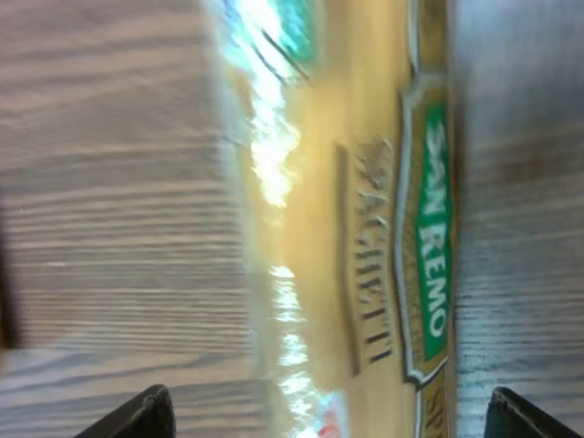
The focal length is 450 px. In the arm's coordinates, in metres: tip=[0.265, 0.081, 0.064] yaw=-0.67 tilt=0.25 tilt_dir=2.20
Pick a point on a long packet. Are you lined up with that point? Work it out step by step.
Long packet: pixel (333, 88)
Spot straight below the gripper: (326, 412)
Offset right in the image: about -0.002 m
Offset up in the image: about 0.065 m
Image right, in the arm's axes = (cos(yaw), sin(yaw)) = (cos(-0.67), sin(-0.67)) = (0.784, -0.621)
Image up, in the arm's axes = (-sin(yaw), cos(yaw)) = (0.621, 0.784)
Move = offset right * image right + offset up * image up = -0.002 * (0.784, -0.621) + 0.065 * (0.621, 0.784) = (0.039, 0.052) m
Goal = tip + move = (0.265, 0.081) + (0.039, 0.052) = (0.304, 0.133) m
Distance to move = sqrt(0.039^2 + 0.052^2) = 0.065 m
Lined up (within 0.02 m)? 0.065 >= 0.02, so no
